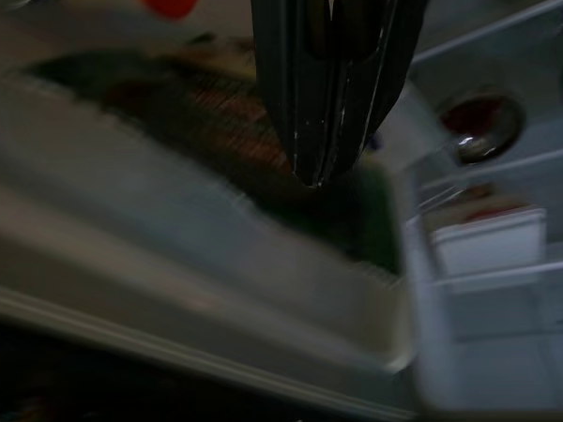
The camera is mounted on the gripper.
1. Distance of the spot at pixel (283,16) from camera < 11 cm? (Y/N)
Y
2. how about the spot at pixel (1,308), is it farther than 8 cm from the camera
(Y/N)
Y
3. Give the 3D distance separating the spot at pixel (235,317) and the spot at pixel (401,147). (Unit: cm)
23.7 cm
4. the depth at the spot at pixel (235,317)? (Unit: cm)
23.5 cm
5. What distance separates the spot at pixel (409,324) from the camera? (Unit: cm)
32.5 cm
